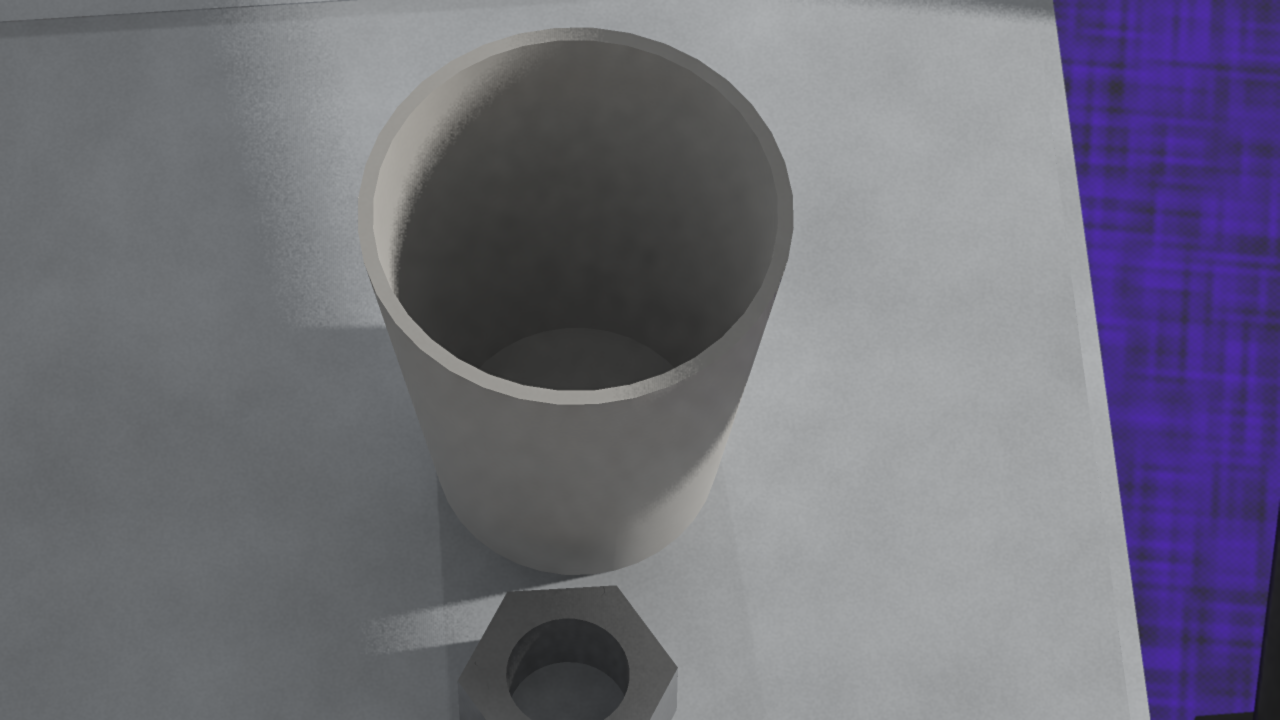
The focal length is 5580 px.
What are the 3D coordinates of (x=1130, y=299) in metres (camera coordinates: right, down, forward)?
(0.156, -0.019, 1.769)

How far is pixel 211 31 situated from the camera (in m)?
1.217

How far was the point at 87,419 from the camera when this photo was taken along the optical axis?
117.1 cm

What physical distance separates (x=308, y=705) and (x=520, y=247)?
0.104m

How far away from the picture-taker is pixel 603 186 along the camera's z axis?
1.138 meters

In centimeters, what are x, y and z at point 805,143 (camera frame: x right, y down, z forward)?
(3.6, -4.7, 120.5)

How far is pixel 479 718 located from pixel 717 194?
0.379 ft

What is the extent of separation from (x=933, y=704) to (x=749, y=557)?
5.0 cm

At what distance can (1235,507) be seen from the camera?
5.689 ft

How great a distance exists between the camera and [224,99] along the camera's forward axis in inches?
47.59

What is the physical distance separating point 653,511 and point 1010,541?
0.263ft

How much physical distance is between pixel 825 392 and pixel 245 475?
4.85 inches

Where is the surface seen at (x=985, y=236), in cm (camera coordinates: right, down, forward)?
(7.4, -2.6, 119.4)

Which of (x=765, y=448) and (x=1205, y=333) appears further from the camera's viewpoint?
(x=1205, y=333)

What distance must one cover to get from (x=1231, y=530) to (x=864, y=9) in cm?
54.2

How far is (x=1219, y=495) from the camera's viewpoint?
1.736 metres

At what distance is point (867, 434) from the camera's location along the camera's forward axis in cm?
117.1

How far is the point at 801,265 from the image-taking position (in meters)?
1.190

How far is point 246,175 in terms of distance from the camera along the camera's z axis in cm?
120.0

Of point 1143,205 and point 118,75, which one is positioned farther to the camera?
point 1143,205
